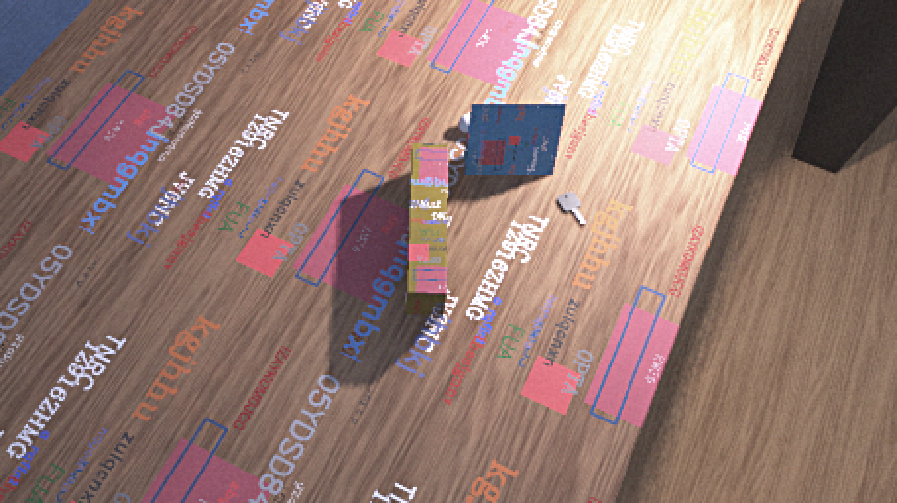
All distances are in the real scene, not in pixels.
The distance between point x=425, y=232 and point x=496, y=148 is 0.163 m.
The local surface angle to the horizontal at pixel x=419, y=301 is 89°.
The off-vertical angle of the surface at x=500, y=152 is 18°.
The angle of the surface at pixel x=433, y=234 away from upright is 90°.
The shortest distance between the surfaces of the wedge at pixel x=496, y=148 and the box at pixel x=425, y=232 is 0.027 m.
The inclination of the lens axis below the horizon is 60°.
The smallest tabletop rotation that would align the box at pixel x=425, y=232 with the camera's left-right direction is 90°.
